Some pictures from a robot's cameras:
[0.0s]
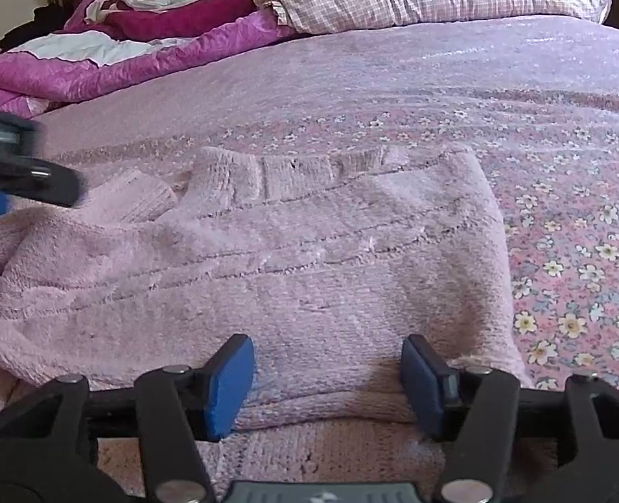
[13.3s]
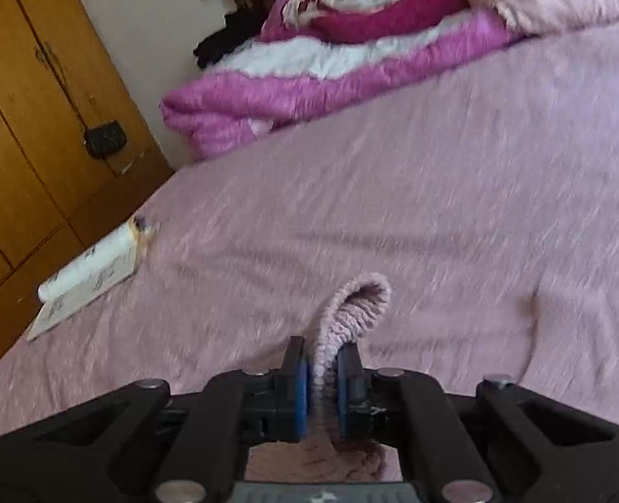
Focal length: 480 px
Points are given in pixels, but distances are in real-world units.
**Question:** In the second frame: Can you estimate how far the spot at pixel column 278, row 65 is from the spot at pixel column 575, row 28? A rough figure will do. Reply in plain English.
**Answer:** About 824 mm, straight-line.

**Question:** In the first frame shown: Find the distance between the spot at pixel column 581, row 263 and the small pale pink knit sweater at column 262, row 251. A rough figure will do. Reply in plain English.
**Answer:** About 144 mm apart.

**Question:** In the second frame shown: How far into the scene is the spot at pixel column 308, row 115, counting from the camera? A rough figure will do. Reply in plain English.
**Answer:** It's 1156 mm away.

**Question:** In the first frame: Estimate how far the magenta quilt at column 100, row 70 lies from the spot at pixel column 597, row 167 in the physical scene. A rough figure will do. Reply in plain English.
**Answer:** Looks like 1145 mm.

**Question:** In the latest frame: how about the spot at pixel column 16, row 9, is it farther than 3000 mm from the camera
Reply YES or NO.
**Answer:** NO

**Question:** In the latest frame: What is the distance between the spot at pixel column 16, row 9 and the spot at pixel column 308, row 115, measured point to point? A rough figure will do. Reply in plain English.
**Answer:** About 1947 mm, straight-line.

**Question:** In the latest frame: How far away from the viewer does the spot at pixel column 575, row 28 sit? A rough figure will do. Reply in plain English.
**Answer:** Somewhere near 821 mm.

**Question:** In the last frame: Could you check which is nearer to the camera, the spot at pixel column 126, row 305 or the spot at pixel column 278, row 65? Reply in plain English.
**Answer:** Pretty sure it's the spot at pixel column 126, row 305.

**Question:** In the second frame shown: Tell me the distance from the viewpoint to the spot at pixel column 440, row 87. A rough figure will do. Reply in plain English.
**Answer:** I'd say 894 mm.

